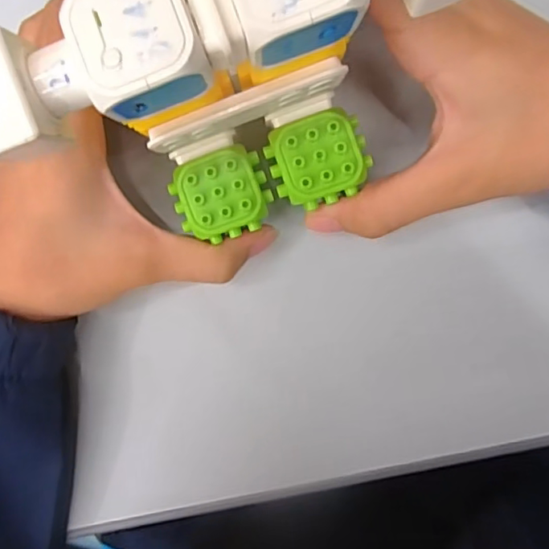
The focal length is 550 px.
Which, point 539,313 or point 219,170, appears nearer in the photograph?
point 219,170

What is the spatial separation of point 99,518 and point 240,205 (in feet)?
0.56

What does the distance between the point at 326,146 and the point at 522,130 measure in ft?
0.21

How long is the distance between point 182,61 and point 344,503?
222 mm

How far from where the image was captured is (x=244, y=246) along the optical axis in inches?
8.66

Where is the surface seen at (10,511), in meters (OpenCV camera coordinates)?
(-0.110, 0.097, 0.227)

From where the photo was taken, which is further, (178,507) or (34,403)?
(178,507)

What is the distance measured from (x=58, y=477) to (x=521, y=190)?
212 mm

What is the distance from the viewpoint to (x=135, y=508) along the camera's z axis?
26.4 cm

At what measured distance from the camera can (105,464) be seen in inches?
10.34

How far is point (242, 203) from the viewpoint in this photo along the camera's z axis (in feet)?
0.67

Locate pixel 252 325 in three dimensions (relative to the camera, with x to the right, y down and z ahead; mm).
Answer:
(-12, 23, 257)

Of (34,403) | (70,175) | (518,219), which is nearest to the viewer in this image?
(70,175)

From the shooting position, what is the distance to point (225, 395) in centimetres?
26.1

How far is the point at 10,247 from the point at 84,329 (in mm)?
66

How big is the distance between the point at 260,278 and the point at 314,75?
0.11 metres

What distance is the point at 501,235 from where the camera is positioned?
0.25 meters

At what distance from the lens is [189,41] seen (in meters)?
0.12

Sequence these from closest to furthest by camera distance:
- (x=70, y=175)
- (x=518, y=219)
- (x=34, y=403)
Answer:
(x=70, y=175) → (x=34, y=403) → (x=518, y=219)

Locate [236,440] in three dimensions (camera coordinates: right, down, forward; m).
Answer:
(-0.019, 0.075, 0.264)

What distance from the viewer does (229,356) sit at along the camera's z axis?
0.26 meters

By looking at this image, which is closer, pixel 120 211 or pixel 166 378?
pixel 120 211

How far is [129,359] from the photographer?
0.837ft
